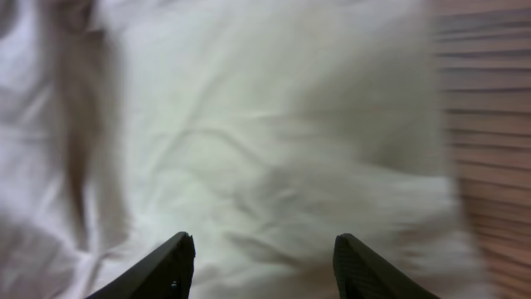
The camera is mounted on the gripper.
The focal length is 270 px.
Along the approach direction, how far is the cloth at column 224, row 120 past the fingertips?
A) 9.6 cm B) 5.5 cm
A
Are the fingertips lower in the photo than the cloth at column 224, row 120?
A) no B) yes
B
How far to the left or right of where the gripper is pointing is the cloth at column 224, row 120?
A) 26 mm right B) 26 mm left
B
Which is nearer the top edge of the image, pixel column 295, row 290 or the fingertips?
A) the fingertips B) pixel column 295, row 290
A
